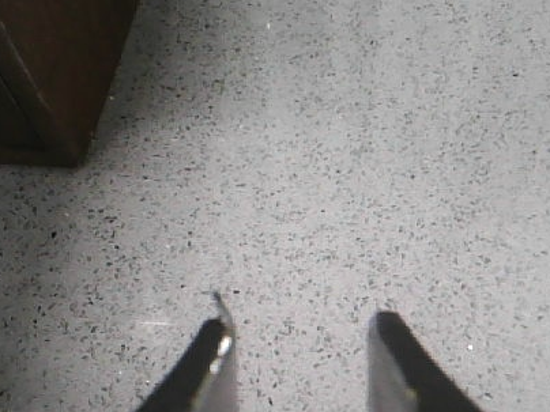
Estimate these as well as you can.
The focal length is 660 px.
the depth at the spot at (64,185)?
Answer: About 12.6 inches
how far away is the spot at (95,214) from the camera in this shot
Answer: About 12.3 inches
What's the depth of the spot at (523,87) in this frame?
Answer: About 13.1 inches
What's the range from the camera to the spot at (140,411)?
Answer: About 3.4 inches
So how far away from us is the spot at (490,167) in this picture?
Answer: About 12.2 inches
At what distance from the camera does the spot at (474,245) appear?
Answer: About 11.4 inches
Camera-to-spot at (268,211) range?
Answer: About 12.0 inches
